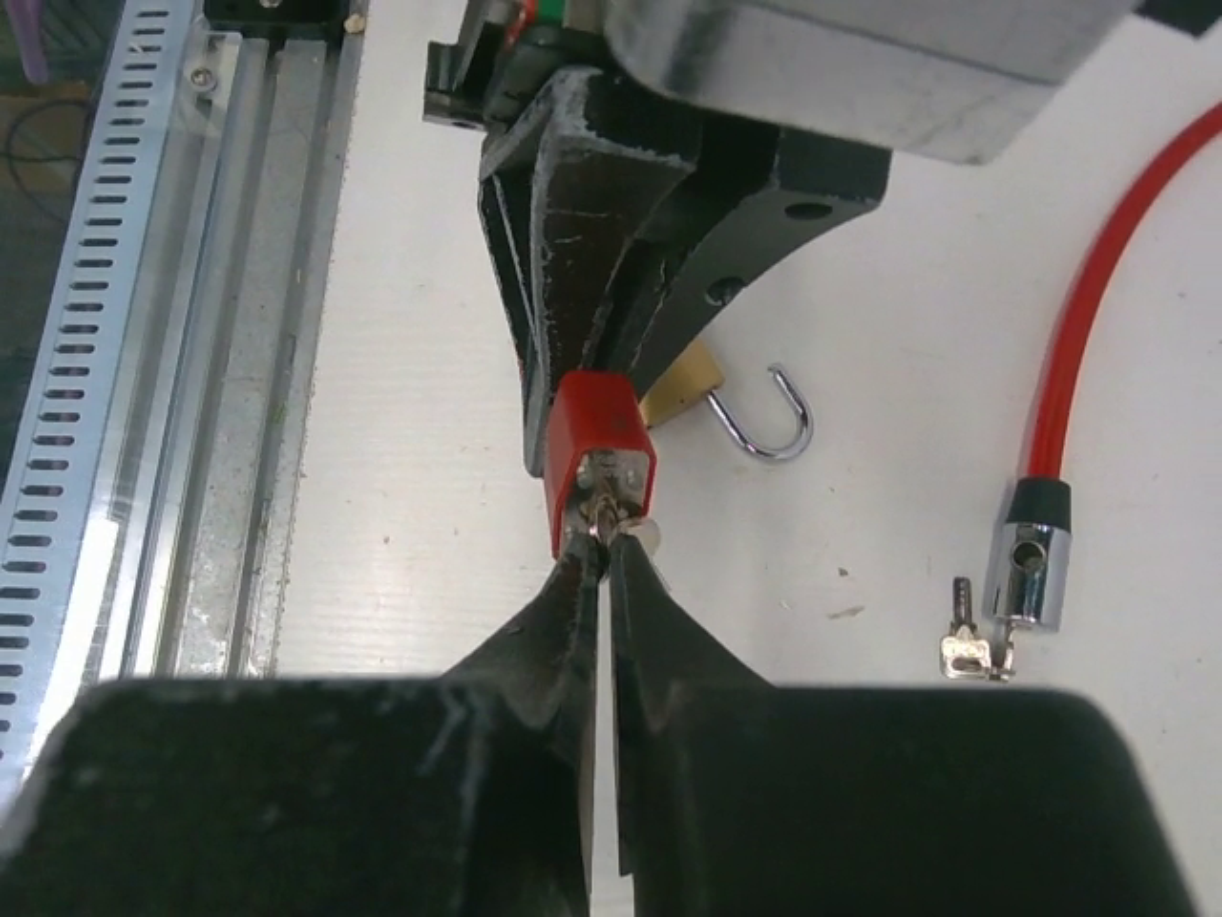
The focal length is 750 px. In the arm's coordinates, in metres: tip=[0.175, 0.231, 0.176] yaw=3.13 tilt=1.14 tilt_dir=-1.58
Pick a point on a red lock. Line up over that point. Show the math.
Red lock: pixel (596, 425)
Where the gripper would land: (607, 609)
Offset right in the image ≈ -0.002 m
Offset up in the image ≈ 0.025 m
Image right, in the arm's axes = (cos(yaw), sin(yaw)) = (cos(3.13), sin(3.13)) = (-1.000, 0.012)
Image up, in the arm's axes = (-sin(yaw), cos(yaw)) = (-0.012, -1.000)
Move = offset right · image right + offset up · image up = -0.002 · (-1.000, 0.012) + 0.025 · (-0.012, -1.000) = (0.002, -0.025) m
Target = tip + move = (0.175, 0.231) + (0.002, -0.025) = (0.177, 0.206) m
Distance to move = √(0.002² + (-0.025)²) = 0.025 m
Lined up to begin with (within 0.02 m)? 0.025 ≥ 0.02, so no
